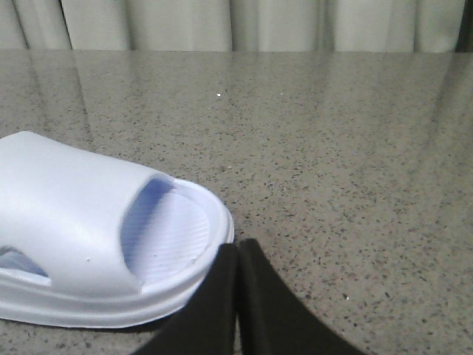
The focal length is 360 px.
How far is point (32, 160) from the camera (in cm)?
18.0
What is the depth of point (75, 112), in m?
0.37
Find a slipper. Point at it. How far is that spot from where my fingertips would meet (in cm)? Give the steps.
Where the fingertips would meet: pixel (241, 268), depth: about 11.7 cm
Slipper: pixel (111, 240), depth: about 15.2 cm
Ahead = object depth - fingertip depth = 15.2 - 11.7 = 3.5 cm
Right of the fingertips: about -5.4 cm
Down from the fingertips: about -0.2 cm
Total distance = sqrt(ahead^2 + right^2 + down^2) = sqrt(3.5^2 + (-5.4)^2 + (-0.2)^2) = 6.4 cm
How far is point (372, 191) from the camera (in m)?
0.25
